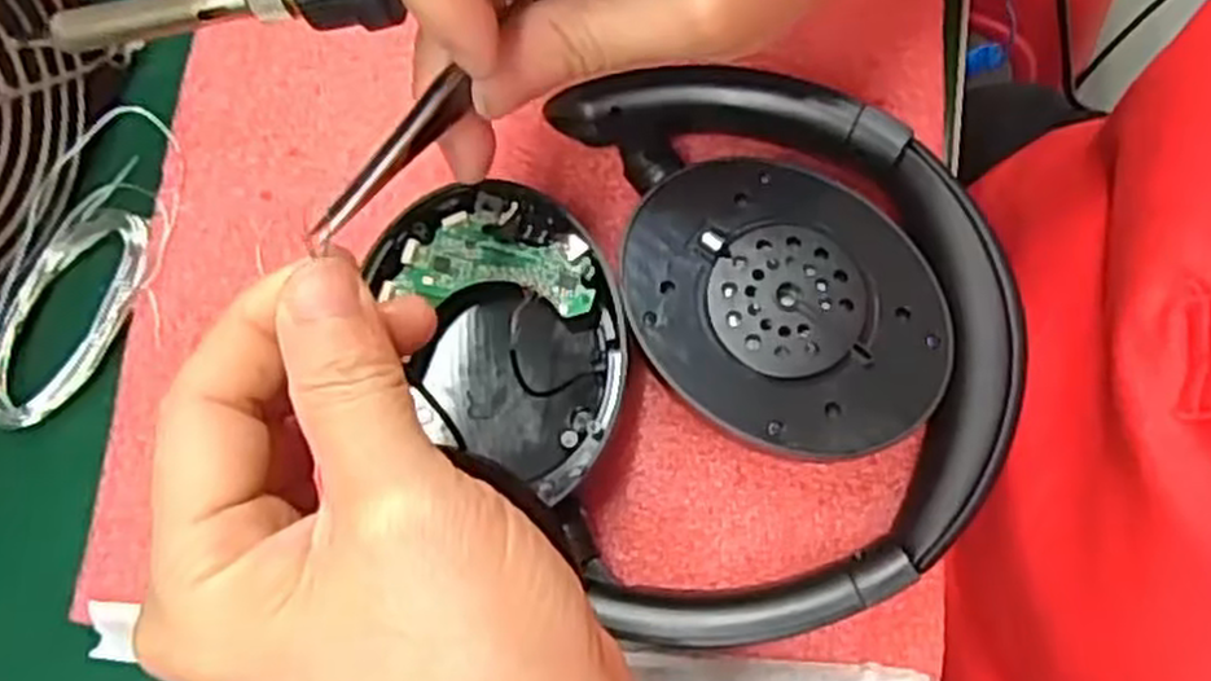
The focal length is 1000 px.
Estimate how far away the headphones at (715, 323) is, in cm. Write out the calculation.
Opposite edges: (547, 105), (908, 587)
Physical span ≈ 16.4 cm
Span in pixels = √((908 - 547)² + (587 - 105)²) = 602 px
Distance from the camera = focal length × physical span / span in pixels = 1000 × 16.4 / 602 = 27.2 cm
